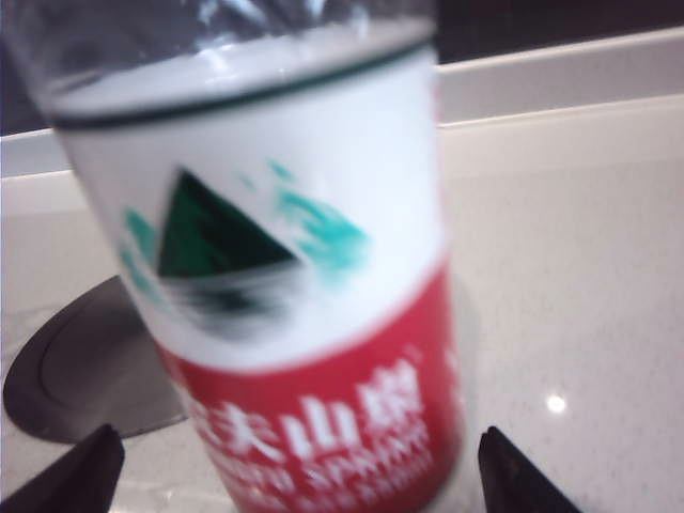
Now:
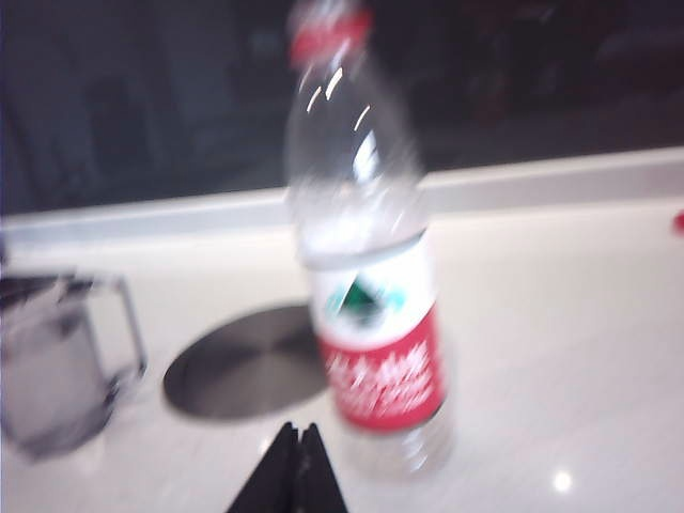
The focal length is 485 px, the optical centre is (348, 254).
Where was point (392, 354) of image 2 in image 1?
[332, 383]
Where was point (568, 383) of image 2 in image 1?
[680, 372]
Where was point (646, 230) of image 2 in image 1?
out of view
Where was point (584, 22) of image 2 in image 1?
out of view
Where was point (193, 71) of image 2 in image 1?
out of view
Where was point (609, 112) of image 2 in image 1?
out of view
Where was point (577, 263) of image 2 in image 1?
[650, 170]
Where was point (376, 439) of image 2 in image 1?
out of view
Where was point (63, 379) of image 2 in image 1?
out of view
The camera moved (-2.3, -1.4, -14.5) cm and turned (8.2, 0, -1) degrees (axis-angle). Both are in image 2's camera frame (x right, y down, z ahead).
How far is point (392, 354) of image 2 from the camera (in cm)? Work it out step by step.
In image 1: (332, 383)
Lens distortion: small
Corrected for the turn = (332, 383) rotated by (-8.2, 0, 1) degrees = (328, 460)
Shift in y = 460 − 354 = 106 px
Pixels from centre = 460 − 254 = 206 px
Depth = (focal length × move down − pixels from centre × move ahead) ÷ shift = (485 × (-1.4) − 206 × (-14.5)) ÷ 106 = (-679 − (-2987)) ÷ 106 = 2308 ÷ 106 = 21.8 cm
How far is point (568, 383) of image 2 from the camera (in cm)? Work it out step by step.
In image 1: (680, 372)
Lens distortion: small
Corrected for the turn = (680, 372) rotated by (-8.2, 0, 1) degrees = (693, 455)
Shift in x = 693 − 568 = 125 px
Pixels from centre = 693 − 348 = 345 px
Depth = (focal length × move right − pixels from centre × move ahead) ÷ shift = (485 × (-2.3) − 345 × (-14.5)) ÷ 125 = (-1115.5 − (-5002.5)) ÷ 125 = 3887 ÷ 125 = 31.1 cm
